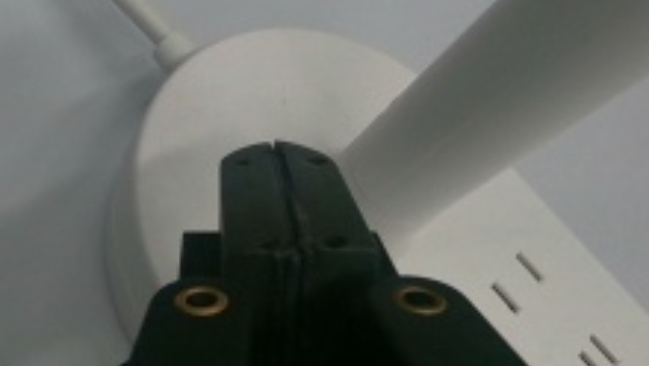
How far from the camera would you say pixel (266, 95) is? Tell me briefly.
Roughly 14.4 cm.

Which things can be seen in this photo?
A dark gripper, a round white base with a thick post, a cord, and a white strip with slots

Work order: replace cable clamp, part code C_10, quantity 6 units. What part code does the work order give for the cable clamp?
C_10

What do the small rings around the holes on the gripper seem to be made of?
They seem to be made of a brass-coloured metal.

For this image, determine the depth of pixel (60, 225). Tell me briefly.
Roughly 13.7 cm.

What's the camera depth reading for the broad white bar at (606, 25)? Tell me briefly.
Looks like 8.6 cm.

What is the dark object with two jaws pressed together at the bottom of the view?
It is the robot's or hand-held tool's gripper.

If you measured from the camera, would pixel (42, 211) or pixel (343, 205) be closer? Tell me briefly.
Should be pixel (343, 205).

